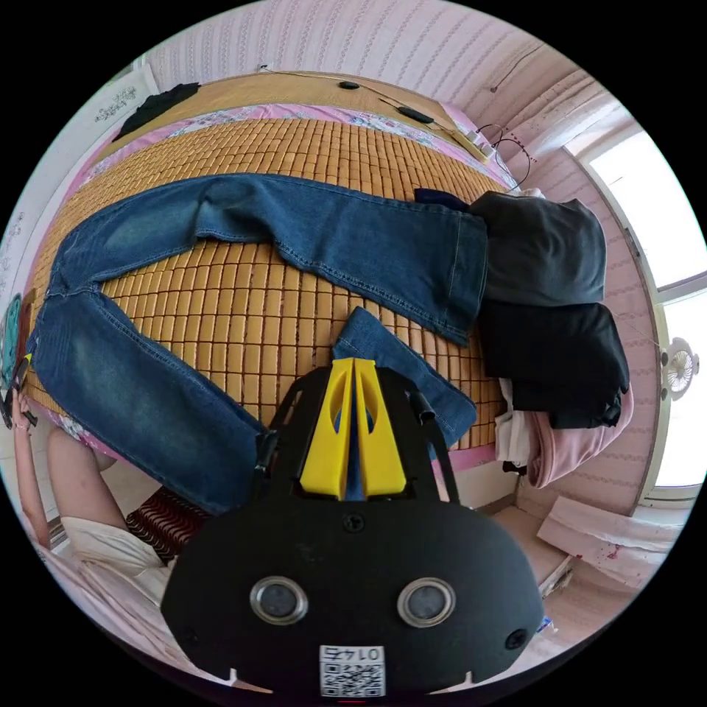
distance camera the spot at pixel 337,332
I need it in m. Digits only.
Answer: 0.316
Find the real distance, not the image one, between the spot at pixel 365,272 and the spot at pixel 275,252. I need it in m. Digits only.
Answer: 0.157
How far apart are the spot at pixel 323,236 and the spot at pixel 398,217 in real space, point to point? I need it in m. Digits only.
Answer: 0.161
